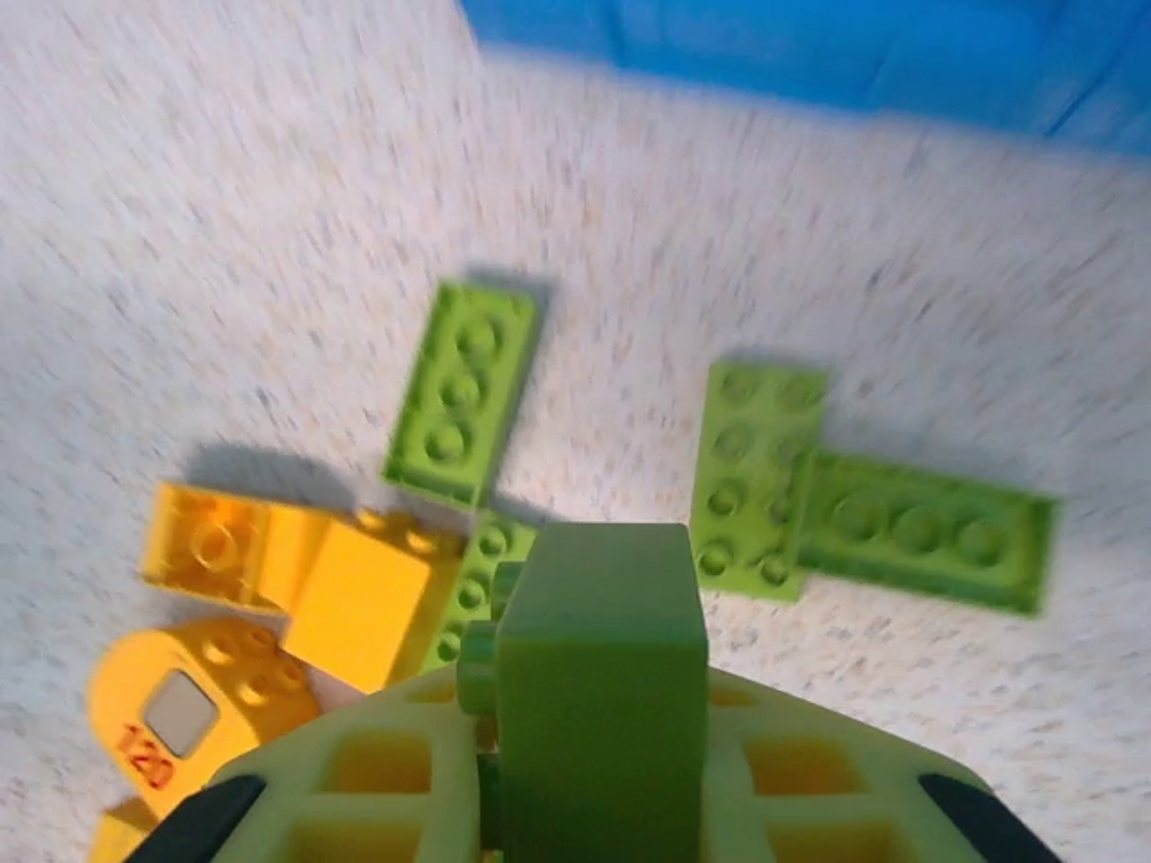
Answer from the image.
(1) Turn this picture upside down. Is the green brick located at (x=885, y=522) then on the right or left of the long green lego located at (x=464, y=385)?
1. left 2. right
Solution: 1. left
(2) To stop the green brick located at (x=885, y=522) from being pushed sideways into the long green lego located at (x=464, y=385), which side of the green brick located at (x=885, y=522) should a stopper go on, right or left, as the camera sees it?
1. left 2. right
Solution: 1. left
